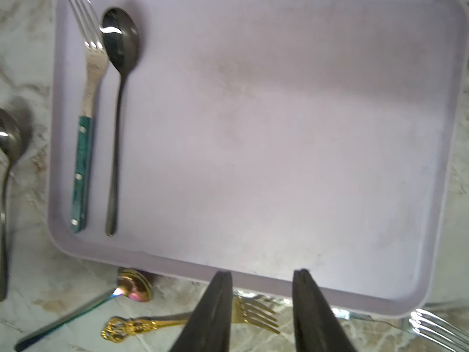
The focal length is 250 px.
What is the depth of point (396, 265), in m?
0.227
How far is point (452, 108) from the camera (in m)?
0.209
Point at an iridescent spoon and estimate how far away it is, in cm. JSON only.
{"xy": [134, 287], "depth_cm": 25.2}
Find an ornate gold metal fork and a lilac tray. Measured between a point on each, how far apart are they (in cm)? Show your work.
Ornate gold metal fork: at (252, 312), depth ≈ 24.9 cm
Lilac tray: at (294, 88), depth ≈ 22.8 cm
Offset across the image ≈ 21.2 cm
Depth offset = 24.9 - 22.8 = 2.1 cm
Distance = √(offset across the image² + depth offset²) = √(21.2² + 2.1²) = 21.3 cm
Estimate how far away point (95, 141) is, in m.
0.256
